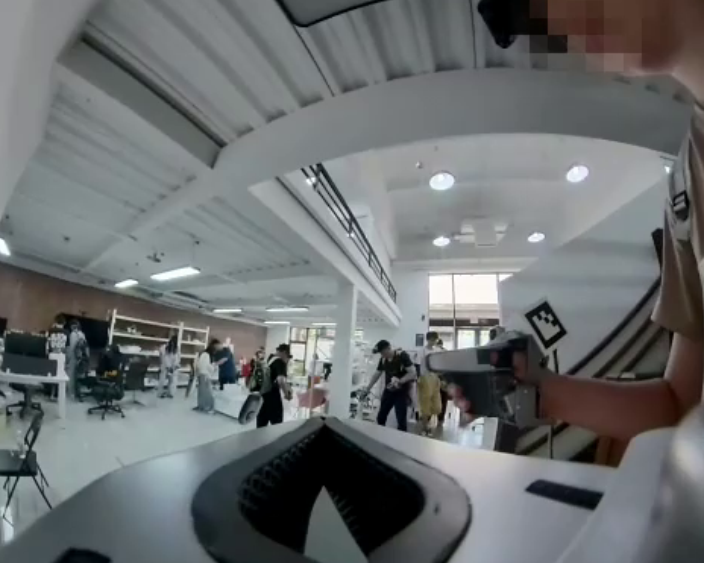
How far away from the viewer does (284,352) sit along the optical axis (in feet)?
9.786

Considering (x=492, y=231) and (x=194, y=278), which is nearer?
(x=194, y=278)

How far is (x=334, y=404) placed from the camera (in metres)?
3.074

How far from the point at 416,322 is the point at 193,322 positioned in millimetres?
7094

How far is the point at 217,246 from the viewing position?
287.4cm

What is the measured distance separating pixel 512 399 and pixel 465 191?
6.905m

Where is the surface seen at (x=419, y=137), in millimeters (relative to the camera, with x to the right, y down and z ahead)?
(338, -699, 1030)

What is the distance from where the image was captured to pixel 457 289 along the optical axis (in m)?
8.289

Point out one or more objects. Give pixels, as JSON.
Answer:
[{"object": "black folding chair", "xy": [20, 463]}]

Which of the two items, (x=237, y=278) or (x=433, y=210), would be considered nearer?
(x=237, y=278)

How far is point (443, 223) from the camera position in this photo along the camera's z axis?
7.481 metres

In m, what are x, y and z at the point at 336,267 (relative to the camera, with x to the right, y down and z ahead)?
(-0.199, -0.176, 2.913)

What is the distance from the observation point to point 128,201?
5.462 ft

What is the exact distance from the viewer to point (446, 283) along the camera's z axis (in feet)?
27.844

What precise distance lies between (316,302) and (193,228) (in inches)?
124.97

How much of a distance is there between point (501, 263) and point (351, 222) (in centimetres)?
609.3

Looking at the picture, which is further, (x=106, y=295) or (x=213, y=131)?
(x=106, y=295)

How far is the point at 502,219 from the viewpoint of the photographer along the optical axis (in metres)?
6.720
